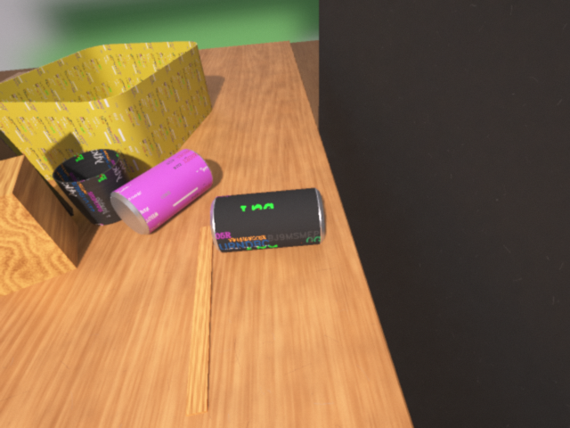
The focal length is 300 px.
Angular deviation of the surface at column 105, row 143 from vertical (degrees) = 0
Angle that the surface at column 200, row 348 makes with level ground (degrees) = 0
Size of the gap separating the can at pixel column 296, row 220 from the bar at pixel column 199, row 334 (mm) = 11
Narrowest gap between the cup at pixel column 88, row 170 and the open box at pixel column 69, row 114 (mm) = 21
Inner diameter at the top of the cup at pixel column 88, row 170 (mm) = 78
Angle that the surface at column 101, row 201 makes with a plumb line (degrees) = 4
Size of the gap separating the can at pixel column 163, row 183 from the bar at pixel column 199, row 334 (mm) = 41
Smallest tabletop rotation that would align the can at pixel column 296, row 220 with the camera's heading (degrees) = 89
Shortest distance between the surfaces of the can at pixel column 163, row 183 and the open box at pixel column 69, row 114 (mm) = 63
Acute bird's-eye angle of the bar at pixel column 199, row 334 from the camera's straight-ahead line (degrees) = 5
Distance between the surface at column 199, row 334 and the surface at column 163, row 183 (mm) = 194
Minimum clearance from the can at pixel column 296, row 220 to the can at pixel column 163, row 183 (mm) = 61
